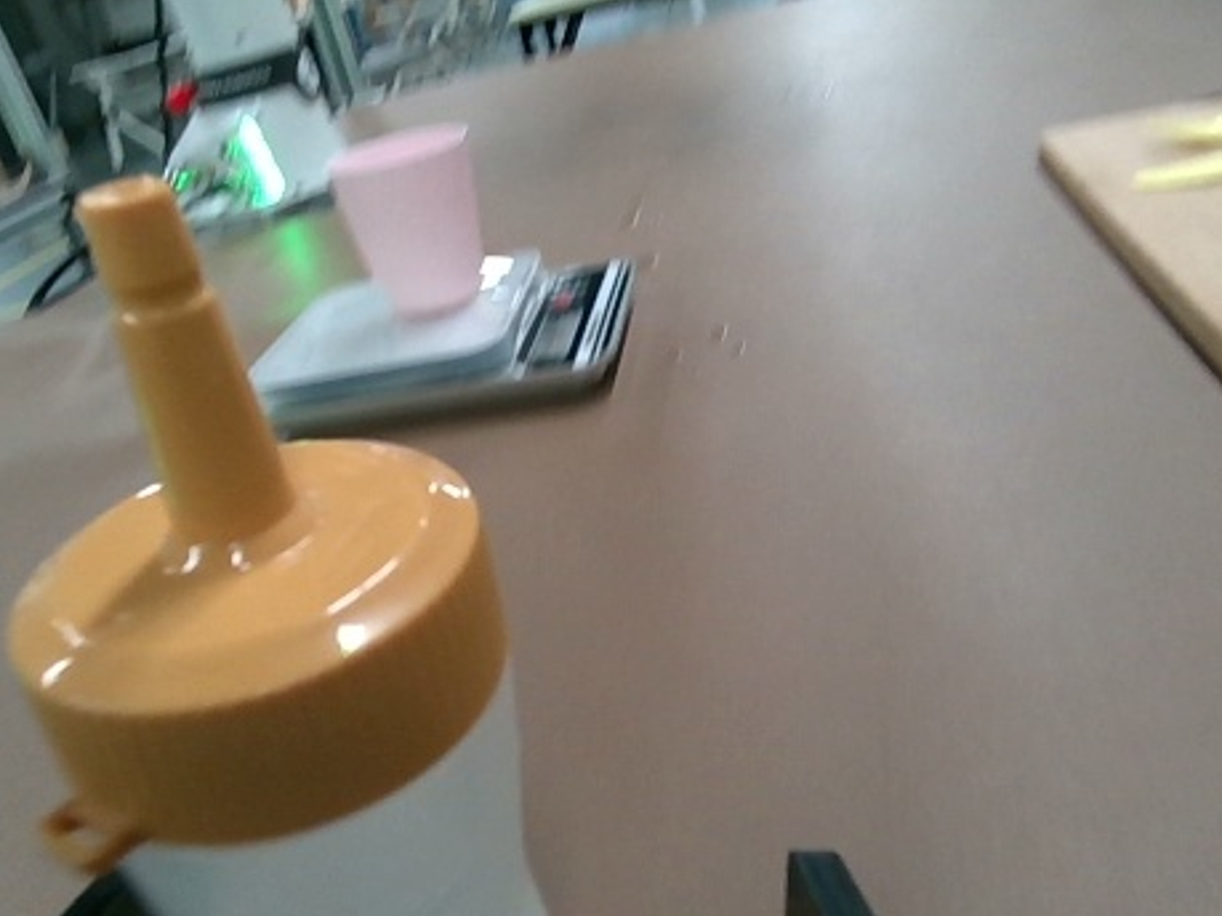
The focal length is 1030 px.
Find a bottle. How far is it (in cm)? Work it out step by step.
Position in the image: (262, 656)
Endpoints: (51, 745), (502, 621)
Size in pixels = sqrt((502 - 51)**2 + (745 - 621)**2) = 468 px
Actual size ~ 4.6 cm
Distance = focal length * actual size / size in pixels = 1030 * 4.6 / 468 = 10.1 cm
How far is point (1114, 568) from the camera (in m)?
0.314
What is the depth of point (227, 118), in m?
1.053
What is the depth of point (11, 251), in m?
1.821
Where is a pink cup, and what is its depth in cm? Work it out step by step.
Position in the image: (403, 185)
Endpoints: (394, 135), (426, 316)
Size in pixels = sqrt((426 - 394)**2 + (316 - 135)**2) = 184 px
Actual size ~ 9.5 cm
Distance = focal length * actual size / size in pixels = 1030 * 9.5 / 184 = 53.2 cm
